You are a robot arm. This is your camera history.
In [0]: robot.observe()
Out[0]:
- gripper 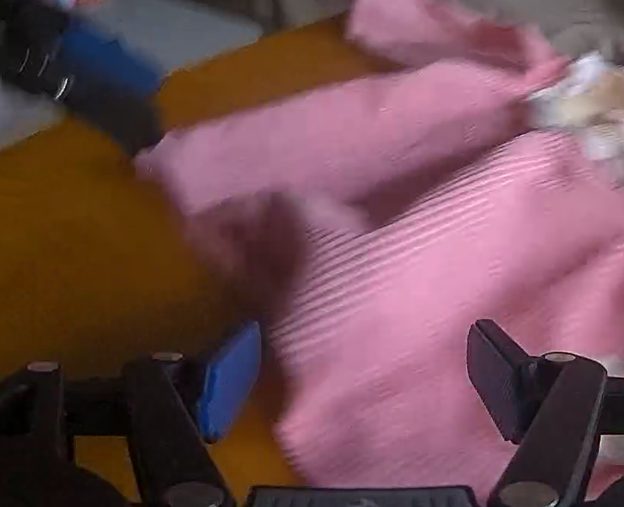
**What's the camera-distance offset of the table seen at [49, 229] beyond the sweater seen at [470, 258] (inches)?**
around 2.0 inches

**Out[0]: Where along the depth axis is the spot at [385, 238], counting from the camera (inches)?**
around 7.8 inches

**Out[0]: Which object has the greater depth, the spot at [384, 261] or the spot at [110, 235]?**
the spot at [110, 235]

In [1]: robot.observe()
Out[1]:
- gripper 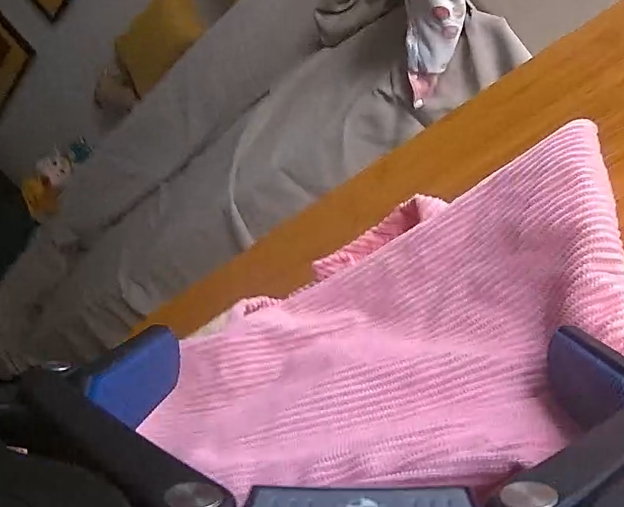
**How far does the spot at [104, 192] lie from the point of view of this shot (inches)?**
around 86.5 inches

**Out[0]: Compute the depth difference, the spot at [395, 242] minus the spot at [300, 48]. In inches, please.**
around -10.8 inches

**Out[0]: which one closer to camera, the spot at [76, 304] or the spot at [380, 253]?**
the spot at [380, 253]

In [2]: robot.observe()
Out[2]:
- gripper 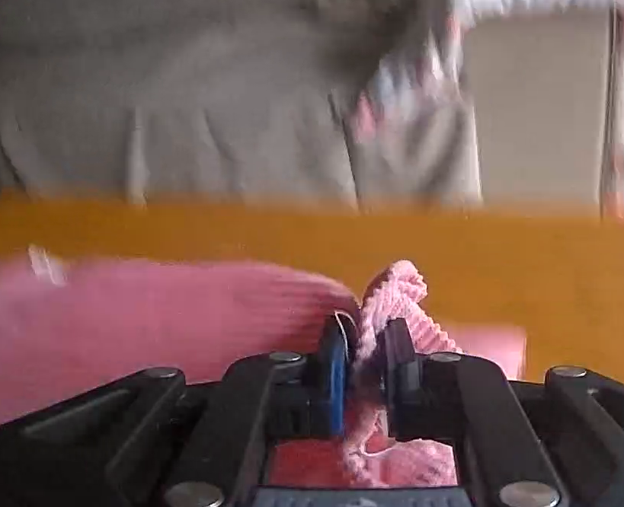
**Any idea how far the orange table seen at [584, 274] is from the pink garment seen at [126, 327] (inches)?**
around 9.4 inches

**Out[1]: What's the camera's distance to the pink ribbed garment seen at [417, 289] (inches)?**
around 7.1 inches

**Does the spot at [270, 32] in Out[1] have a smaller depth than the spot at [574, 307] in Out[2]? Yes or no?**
no

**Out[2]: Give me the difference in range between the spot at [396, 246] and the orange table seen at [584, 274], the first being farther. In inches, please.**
around 2.2 inches

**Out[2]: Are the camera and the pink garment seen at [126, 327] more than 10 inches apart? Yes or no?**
no

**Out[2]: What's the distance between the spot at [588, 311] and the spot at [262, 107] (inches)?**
around 30.4 inches

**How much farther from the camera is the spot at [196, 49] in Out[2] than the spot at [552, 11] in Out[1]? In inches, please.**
19.4 inches

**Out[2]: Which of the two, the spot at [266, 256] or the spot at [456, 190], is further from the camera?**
the spot at [456, 190]

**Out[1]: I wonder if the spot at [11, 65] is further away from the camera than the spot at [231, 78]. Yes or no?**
yes

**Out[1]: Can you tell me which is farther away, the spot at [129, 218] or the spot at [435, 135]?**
the spot at [129, 218]

